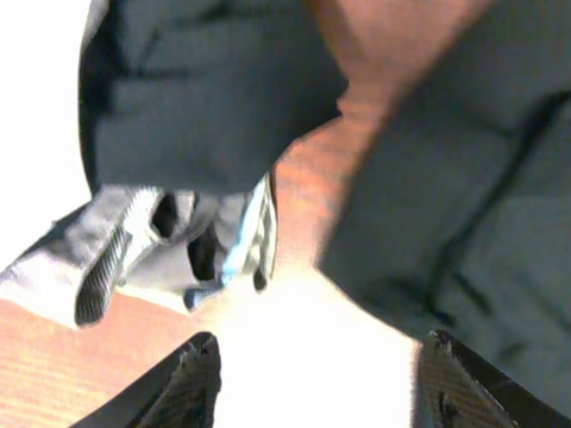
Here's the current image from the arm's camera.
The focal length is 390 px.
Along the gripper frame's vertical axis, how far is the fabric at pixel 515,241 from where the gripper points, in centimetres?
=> 3.9cm down
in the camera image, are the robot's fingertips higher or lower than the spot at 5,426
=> Higher
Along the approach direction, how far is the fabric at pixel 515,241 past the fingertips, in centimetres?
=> 12.0cm
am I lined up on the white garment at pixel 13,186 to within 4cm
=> No
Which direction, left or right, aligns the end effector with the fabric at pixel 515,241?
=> Right
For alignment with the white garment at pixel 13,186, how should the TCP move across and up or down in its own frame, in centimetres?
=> 10.1cm left and 2.5cm up
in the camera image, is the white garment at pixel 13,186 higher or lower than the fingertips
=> Higher
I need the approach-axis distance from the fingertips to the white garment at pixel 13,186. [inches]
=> 1.8in
